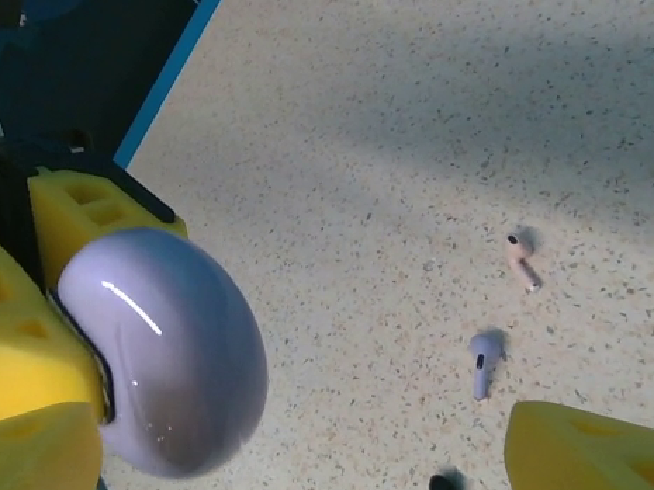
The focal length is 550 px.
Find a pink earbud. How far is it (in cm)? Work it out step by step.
Location: (518, 247)
Edge pixels: (514, 234), (528, 291)
Size in the image = √((528 − 514)² + (291 − 234)²) = 59 px
Real size ≈ 3.1 cm
Depth = focal length × real size / size in the image = 550 × 3.1 / 59 = 28.9 cm
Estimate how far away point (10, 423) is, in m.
0.081
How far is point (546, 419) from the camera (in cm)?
8.0
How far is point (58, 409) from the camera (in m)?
0.086
